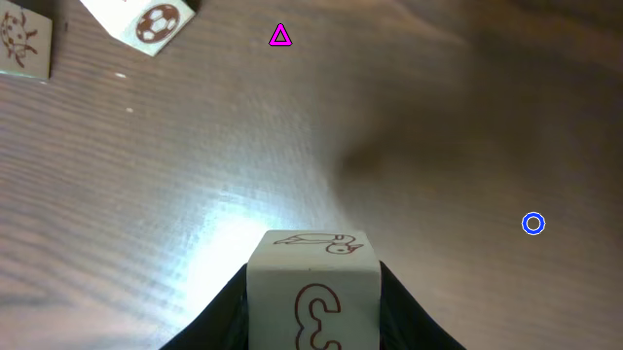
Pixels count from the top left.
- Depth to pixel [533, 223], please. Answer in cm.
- ~14.5 cm
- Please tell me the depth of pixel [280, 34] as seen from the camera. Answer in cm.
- ~15.0 cm
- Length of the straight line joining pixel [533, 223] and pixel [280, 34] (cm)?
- ~14.8 cm
